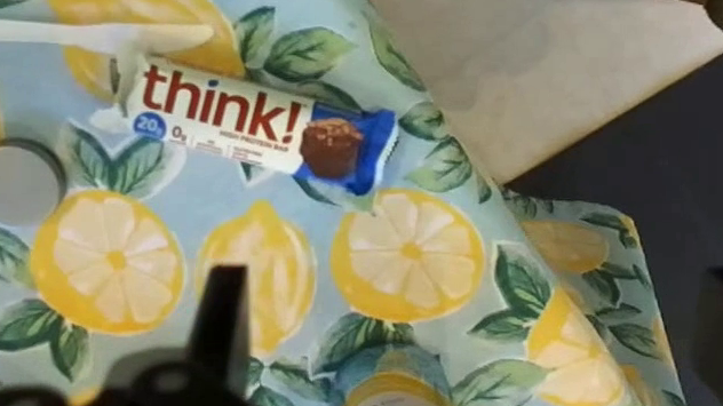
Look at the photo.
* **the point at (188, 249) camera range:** 42.1 cm
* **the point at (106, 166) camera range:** 40.0 cm
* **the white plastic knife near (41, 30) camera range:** 37.2 cm
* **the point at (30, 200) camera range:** 39.7 cm
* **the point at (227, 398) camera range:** 10.3 cm
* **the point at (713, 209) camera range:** 129.5 cm
